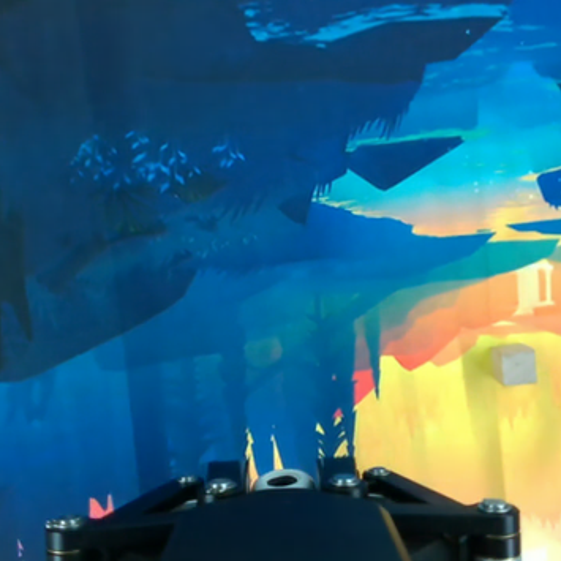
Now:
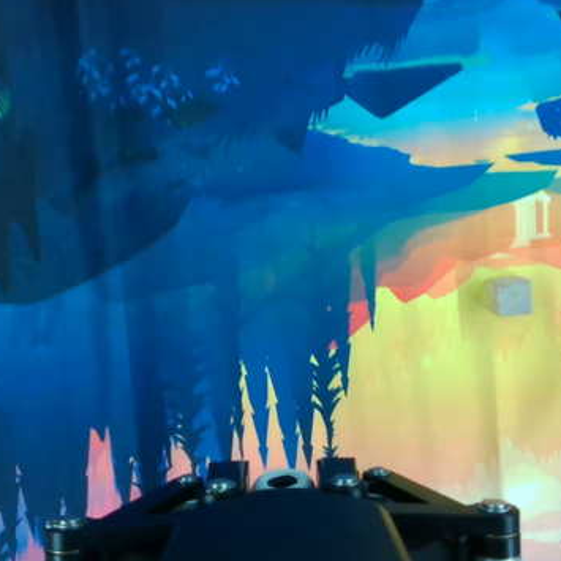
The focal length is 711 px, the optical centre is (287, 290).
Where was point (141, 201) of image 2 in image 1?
[147, 274]
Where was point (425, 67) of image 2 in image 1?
[427, 140]
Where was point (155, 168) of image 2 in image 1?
[161, 241]
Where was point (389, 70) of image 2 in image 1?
[391, 144]
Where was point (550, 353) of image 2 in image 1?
[557, 421]
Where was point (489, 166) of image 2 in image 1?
[490, 236]
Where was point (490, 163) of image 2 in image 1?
[492, 233]
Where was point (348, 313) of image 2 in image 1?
[353, 382]
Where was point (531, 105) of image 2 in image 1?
[532, 175]
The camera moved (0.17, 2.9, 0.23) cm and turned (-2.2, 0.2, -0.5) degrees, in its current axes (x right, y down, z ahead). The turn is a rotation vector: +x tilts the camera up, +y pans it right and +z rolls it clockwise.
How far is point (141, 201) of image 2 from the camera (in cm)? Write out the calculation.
In image 1: (147, 274)
Lens distortion: small
Without the rotation = (147, 274) rotated by (2.2, -0.2, 0.5) degrees = (144, 245)
Shift in y = 245 - 201 = 44 px
Pixels from centre = 245 - 290 = -45 px
Depth = (focal length × move down - pixels from centre × move ahead) / shift = (711 × 2.9 - (-45) × 0.23) / 44 = (2061.9 - (-10.35)) / 44 = 2072.25 / 44 = 47.1 cm
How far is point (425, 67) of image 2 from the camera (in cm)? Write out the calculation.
In image 1: (427, 140)
Lens distortion: small
Without the rotation = (427, 140) rotated by (2.2, -0.2, 0.5) degrees = (427, 113)
Shift in y = 113 - 67 = 46 px
Pixels from centre = 113 - 290 = -177 px
Depth = (focal length × move down - pixels from centre × move ahead) / shift = (711 × 2.9 - (-177) × 0.23) / 46 = (2061.9 - (-40.71)) / 46 = 2102.61 / 46 = 45.7 cm
